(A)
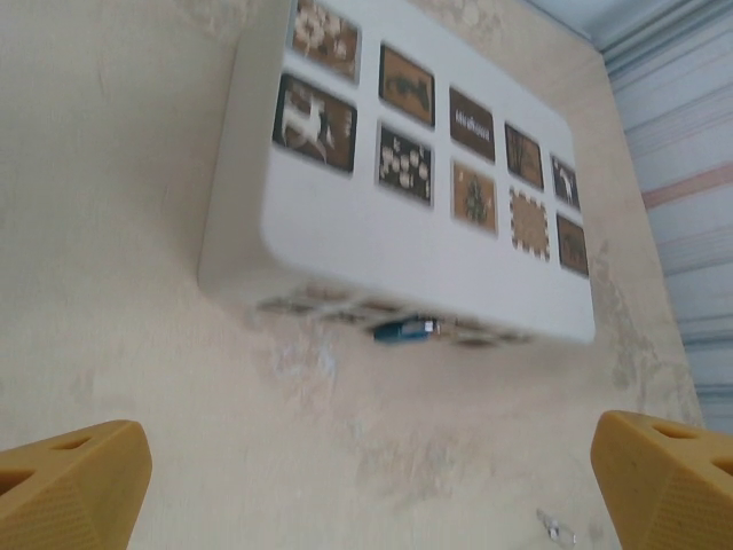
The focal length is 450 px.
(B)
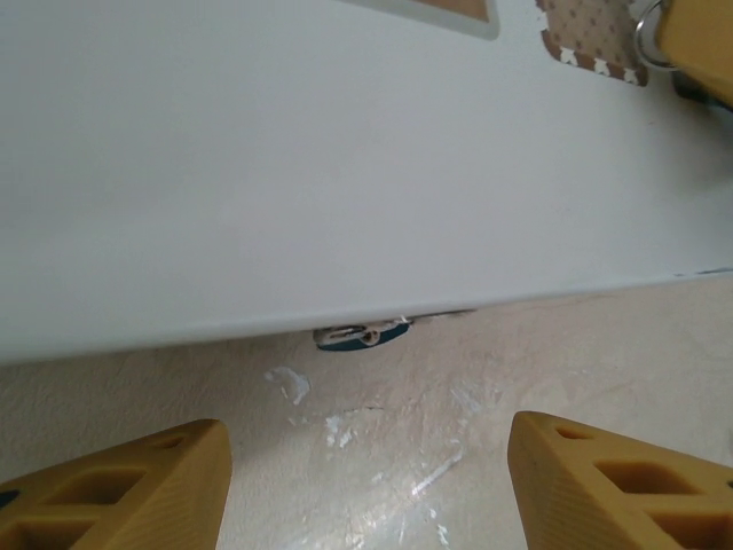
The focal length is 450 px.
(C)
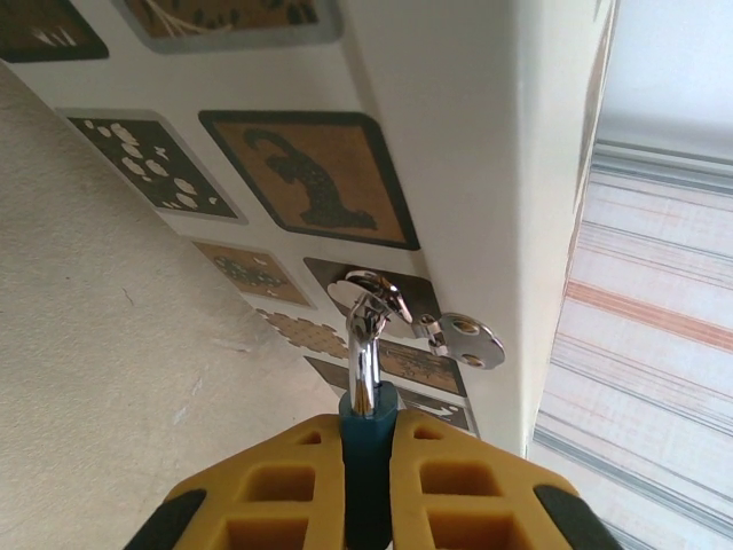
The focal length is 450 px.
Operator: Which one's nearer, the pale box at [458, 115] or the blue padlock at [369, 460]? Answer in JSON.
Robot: {"value": "pale box"}
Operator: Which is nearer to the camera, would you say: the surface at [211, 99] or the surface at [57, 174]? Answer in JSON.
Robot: {"value": "surface at [211, 99]"}
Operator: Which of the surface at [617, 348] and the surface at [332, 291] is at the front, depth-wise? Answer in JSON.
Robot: {"value": "surface at [332, 291]"}
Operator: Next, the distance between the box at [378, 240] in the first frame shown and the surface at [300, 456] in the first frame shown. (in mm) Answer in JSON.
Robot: {"value_mm": 129}
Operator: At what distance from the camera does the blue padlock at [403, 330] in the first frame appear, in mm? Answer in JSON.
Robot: {"value_mm": 260}
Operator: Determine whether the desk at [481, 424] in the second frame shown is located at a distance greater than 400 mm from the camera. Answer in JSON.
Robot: {"value": false}
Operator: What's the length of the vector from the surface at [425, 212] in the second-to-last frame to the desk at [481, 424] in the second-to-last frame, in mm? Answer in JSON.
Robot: {"value_mm": 129}
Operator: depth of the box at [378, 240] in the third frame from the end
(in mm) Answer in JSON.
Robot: {"value_mm": 198}
